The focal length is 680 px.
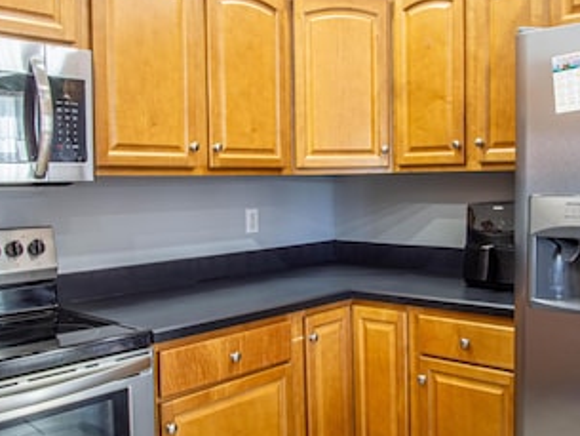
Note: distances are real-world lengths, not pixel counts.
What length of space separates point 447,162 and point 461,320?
2.22 feet

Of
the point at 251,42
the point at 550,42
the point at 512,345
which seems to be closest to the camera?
the point at 550,42

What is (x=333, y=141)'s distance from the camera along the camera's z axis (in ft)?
9.33

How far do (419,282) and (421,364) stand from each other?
1.33 ft

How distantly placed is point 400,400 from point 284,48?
1.47 m

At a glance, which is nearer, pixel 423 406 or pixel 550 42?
pixel 550 42

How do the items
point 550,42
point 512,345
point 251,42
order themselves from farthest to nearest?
point 251,42
point 512,345
point 550,42

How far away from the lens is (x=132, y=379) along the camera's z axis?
1.93 meters

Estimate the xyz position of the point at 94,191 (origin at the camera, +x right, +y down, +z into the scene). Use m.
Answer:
(-0.72, -0.10, 2.56)

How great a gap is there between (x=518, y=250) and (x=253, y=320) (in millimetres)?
899

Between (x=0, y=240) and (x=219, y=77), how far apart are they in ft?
3.10

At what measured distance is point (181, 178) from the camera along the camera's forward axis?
9.28 ft

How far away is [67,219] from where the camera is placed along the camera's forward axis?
2482mm

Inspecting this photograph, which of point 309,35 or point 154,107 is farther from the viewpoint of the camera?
point 309,35

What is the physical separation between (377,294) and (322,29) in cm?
112

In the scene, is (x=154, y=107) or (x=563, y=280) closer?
(x=563, y=280)

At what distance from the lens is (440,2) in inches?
104

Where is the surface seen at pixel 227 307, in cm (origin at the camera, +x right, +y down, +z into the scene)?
(-21, 31, 233)

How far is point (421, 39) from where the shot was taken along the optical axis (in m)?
2.72

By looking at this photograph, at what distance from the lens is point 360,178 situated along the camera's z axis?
3402mm

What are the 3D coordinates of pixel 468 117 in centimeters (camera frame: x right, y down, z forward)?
(70, -39, 258)

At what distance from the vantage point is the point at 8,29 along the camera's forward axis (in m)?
2.01

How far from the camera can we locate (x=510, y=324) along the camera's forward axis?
7.18 ft
